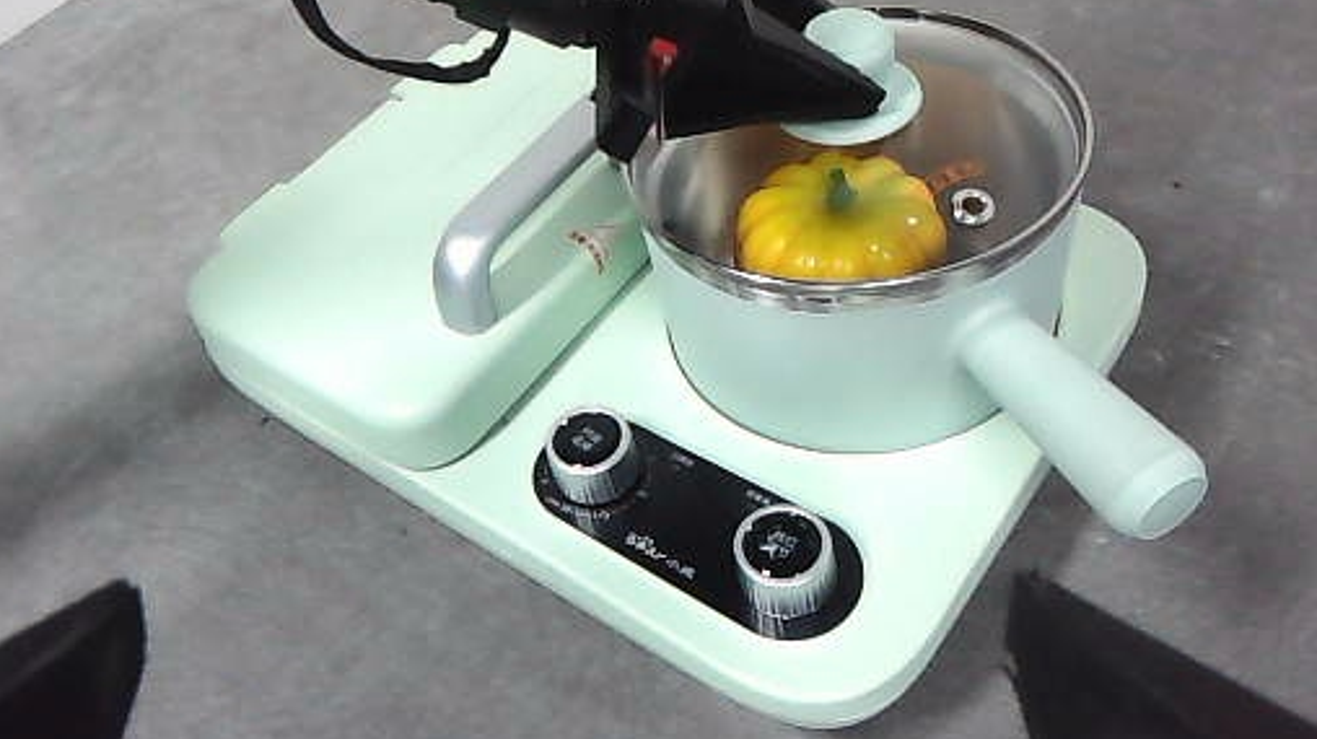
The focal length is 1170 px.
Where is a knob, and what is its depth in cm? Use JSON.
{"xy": [786, 545], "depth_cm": 39.4}
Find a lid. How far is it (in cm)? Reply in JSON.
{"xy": [999, 138], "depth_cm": 42.4}
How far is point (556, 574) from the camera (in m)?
0.431
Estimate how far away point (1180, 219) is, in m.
0.547
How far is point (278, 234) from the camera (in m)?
0.538
